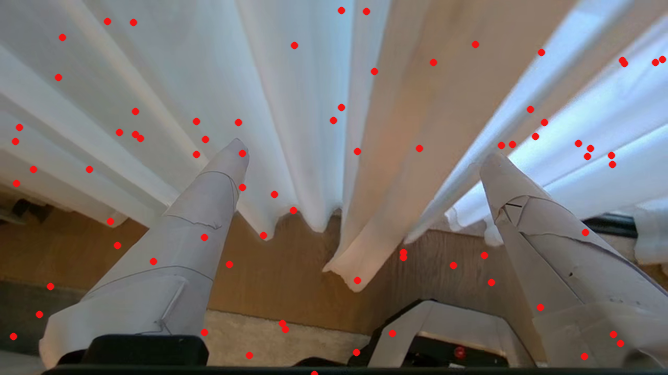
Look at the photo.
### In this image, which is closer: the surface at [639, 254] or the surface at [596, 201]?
The surface at [596, 201].

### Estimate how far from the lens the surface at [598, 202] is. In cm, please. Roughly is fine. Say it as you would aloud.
Seventy-five centimetres.

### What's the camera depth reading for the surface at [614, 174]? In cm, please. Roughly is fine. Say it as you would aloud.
Sixty-eight centimetres.

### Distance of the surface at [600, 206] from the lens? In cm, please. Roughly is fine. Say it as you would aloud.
Seventy-seven centimetres.

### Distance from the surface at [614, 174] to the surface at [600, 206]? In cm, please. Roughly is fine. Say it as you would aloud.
Eleven centimetres.

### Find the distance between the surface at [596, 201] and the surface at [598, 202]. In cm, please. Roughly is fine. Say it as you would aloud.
One centimetre.

